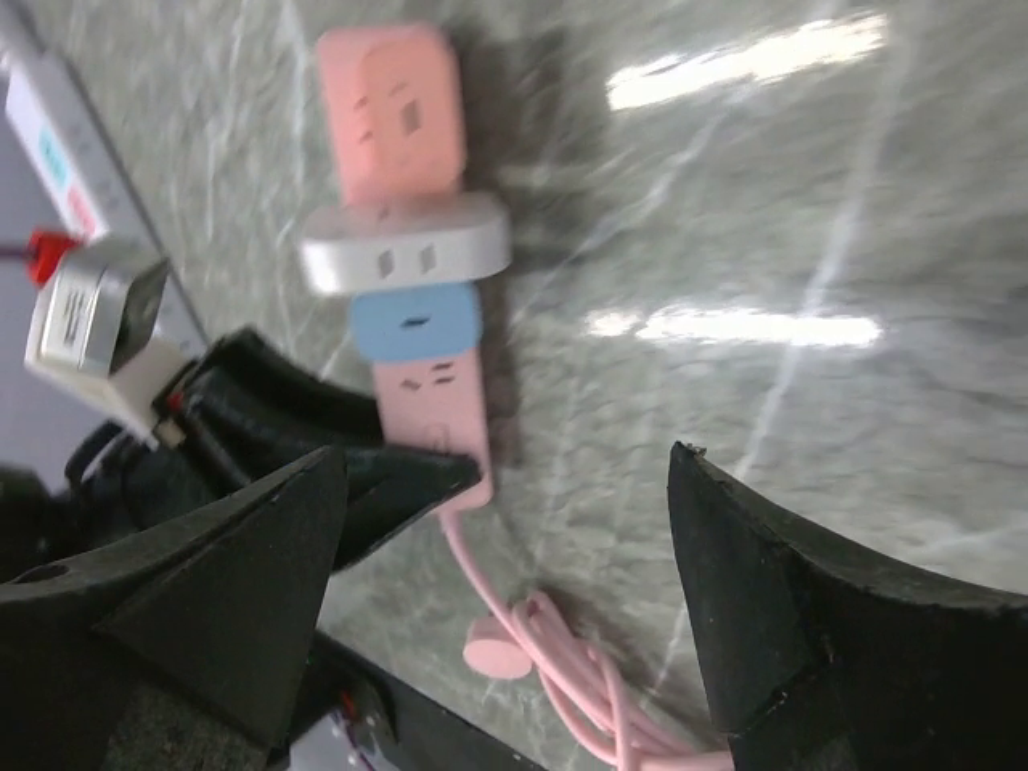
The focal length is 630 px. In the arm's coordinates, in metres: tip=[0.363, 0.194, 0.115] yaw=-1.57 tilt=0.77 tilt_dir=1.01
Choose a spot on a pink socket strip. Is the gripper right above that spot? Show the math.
Pink socket strip: at (383, 71)
Going straight down, the gripper lands at: (701, 326)
Offset right in the picture: about -0.080 m
Offset up in the picture: about 0.080 m
Picture right, in the arm's axes = (cos(yaw), sin(yaw)) = (cos(-1.57), sin(-1.57)) = (0.001, -1.000)
Picture up, in the arm's axes = (-sin(yaw), cos(yaw)) = (1.000, 0.001)
Move = offset right * picture right + offset up * picture up = -0.080 * (0.001, -1.000) + 0.080 * (1.000, 0.001) = (0.080, 0.080) m
Goal = tip + move = (0.363, 0.194) + (0.080, 0.080) = (0.443, 0.274) m
Length of the move = sqrt(0.080^2 + 0.080^2) = 0.113 m
Lined up (within 0.02 m)? 0.113 >= 0.02, so no
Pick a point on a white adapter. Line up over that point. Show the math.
White adapter: at (440, 240)
Going straight down, the gripper lands at: (701, 326)
Offset right in the picture: about -0.057 m
Offset up in the picture: about 0.035 m
Picture right, in the arm's axes = (cos(yaw), sin(yaw)) = (cos(-1.57), sin(-1.57)) = (0.001, -1.000)
Picture up, in the arm's axes = (-sin(yaw), cos(yaw)) = (1.000, 0.001)
Move = offset right * picture right + offset up * picture up = -0.057 * (0.001, -1.000) + 0.035 * (1.000, 0.001) = (0.035, 0.057) m
Goal = tip + move = (0.363, 0.194) + (0.035, 0.057) = (0.398, 0.251) m
Length of the move = sqrt(0.035^2 + 0.057^2) = 0.067 m
Already lined up (within 0.02 m)? 0.067 >= 0.02, so no
